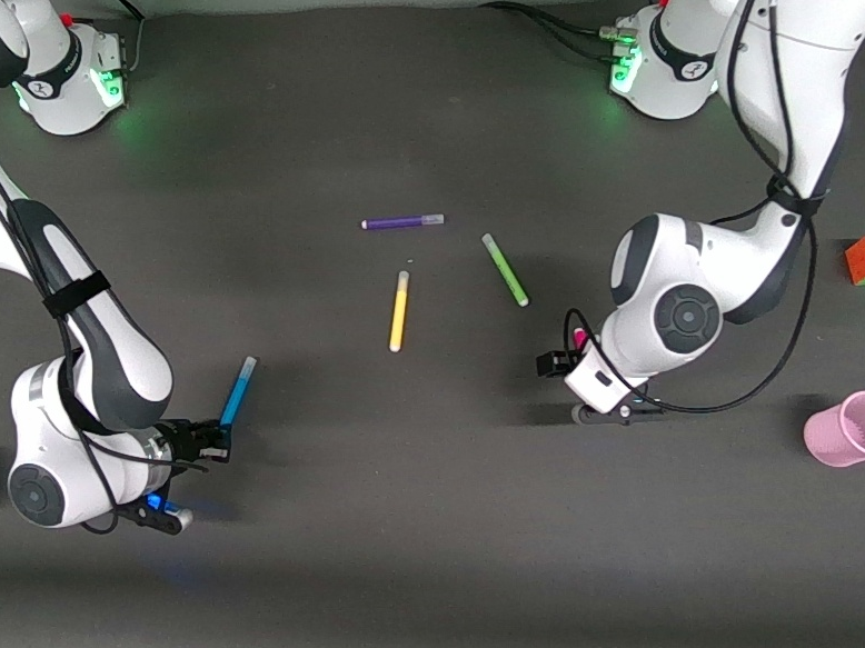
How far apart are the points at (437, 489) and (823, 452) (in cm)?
54.0
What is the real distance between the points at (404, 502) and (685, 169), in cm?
71.7
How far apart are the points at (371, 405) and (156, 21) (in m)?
0.831
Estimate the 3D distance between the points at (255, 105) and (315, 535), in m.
0.736
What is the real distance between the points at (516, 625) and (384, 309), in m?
0.486
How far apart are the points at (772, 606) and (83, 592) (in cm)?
92.4
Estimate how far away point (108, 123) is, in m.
1.273
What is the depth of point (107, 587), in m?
1.000
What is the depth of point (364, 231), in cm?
117.6
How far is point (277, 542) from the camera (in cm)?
101.5
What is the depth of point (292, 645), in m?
0.967
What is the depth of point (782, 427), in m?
1.035
